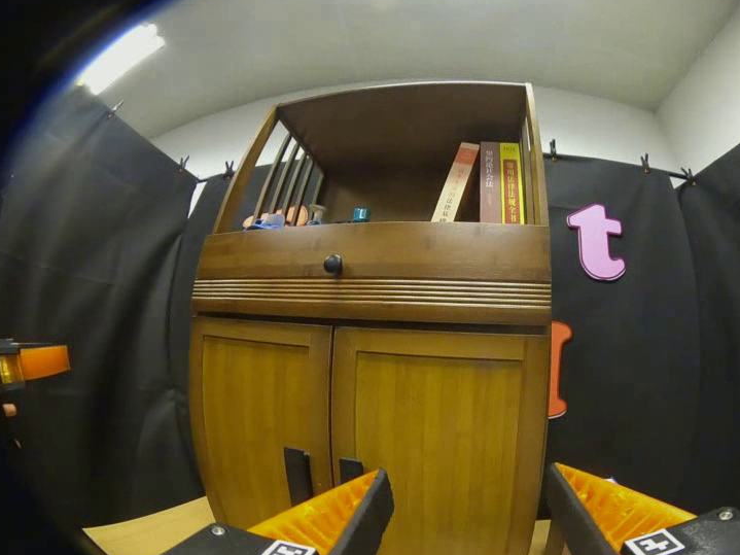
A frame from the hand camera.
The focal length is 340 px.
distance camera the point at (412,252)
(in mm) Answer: The camera is 444 millimeters from the point at (412,252).
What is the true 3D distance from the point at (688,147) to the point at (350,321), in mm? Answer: Just about 2370 millimeters.
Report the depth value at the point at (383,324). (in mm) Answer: The depth is 432 millimeters.
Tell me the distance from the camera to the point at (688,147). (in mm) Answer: That's 1208 millimeters.
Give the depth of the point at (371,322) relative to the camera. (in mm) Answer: The camera is 437 millimeters from the point at (371,322).
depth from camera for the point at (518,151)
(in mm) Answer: Somewhere near 638 millimeters.
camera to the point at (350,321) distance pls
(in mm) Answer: About 447 millimeters from the camera.
